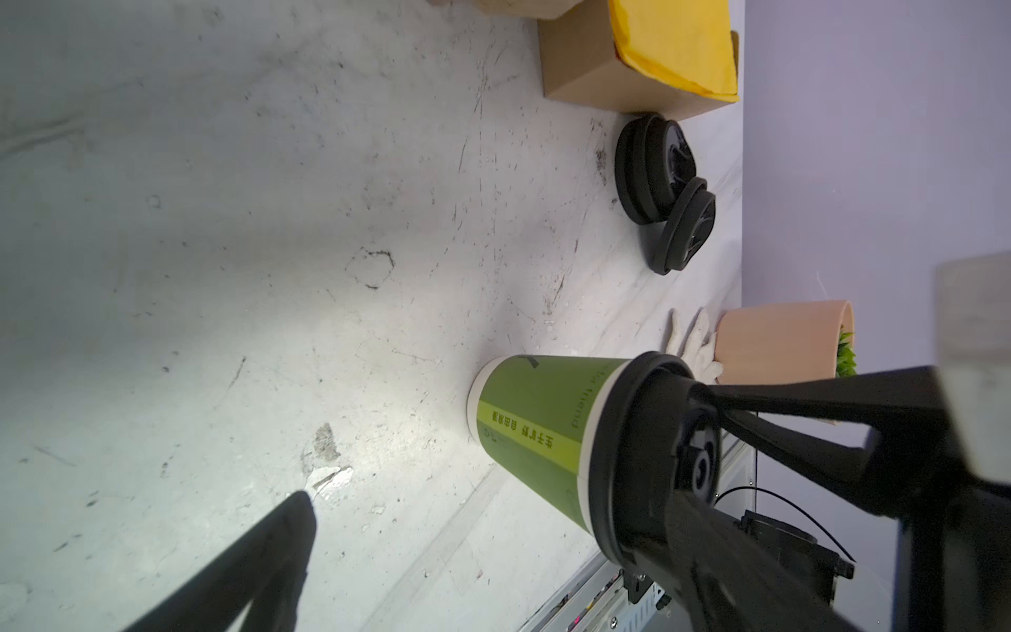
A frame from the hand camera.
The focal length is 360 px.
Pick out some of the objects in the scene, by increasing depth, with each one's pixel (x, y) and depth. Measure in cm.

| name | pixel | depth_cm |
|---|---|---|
| green paper cup | [538, 417] | 17.2 |
| cardboard box | [581, 64] | 22.6 |
| yellow padded envelope | [686, 45] | 27.2 |
| white glove | [698, 356] | 43.1 |

